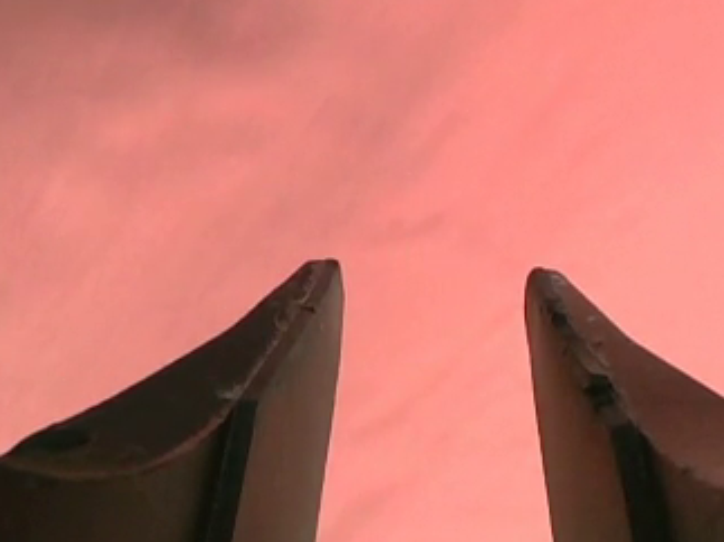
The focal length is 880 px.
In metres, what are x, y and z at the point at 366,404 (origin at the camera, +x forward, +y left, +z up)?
(0.272, -0.002, -0.040)

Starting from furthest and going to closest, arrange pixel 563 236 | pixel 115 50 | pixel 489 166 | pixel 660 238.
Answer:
pixel 660 238 → pixel 563 236 → pixel 489 166 → pixel 115 50

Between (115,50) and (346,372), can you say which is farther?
(346,372)

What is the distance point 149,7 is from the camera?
0.560 feet

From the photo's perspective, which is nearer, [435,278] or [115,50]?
[115,50]

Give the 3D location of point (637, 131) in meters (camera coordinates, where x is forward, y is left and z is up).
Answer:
(0.270, -0.088, 0.045)

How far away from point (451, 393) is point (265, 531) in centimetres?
20.7

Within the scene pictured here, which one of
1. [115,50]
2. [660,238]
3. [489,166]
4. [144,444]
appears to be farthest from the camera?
[660,238]

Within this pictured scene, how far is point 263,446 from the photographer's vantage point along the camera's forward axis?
0.087 metres

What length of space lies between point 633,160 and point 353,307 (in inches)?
4.16

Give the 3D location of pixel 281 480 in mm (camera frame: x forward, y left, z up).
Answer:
(96, 8, -22)

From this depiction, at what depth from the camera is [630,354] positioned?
0.103 meters

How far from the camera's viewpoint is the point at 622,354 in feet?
0.336

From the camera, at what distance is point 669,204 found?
0.301 metres

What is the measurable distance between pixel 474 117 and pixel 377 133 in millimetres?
30

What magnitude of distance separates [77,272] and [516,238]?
0.130 m

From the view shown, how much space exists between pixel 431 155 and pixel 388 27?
0.135ft

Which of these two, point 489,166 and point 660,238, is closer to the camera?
point 489,166

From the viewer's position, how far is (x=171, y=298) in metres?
0.214

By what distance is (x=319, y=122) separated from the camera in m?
0.206

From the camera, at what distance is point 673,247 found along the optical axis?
317 millimetres

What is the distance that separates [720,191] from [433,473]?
14.7 cm

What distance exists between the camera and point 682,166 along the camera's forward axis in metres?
0.293
